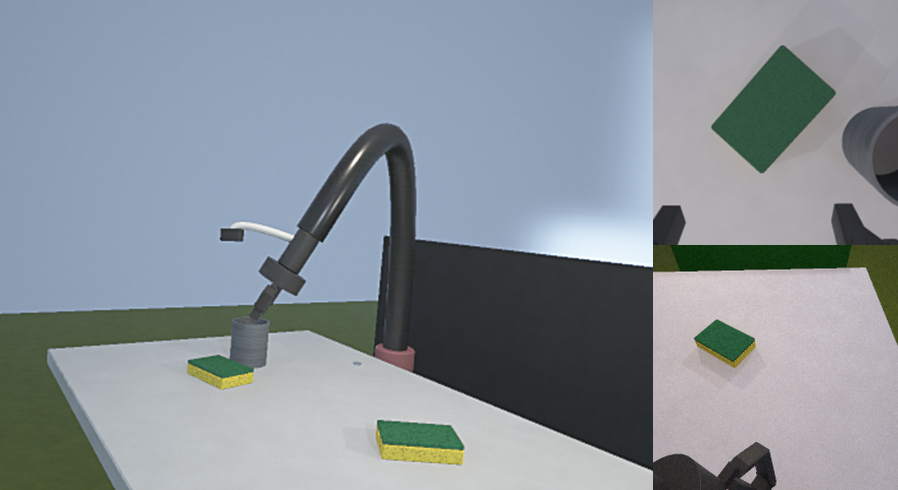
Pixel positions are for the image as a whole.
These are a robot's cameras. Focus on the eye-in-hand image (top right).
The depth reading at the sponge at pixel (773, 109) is 0.22 metres.
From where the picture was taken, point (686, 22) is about 0.25 metres away.
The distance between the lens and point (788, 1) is 0.24 metres.
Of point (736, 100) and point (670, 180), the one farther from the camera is point (670, 180).
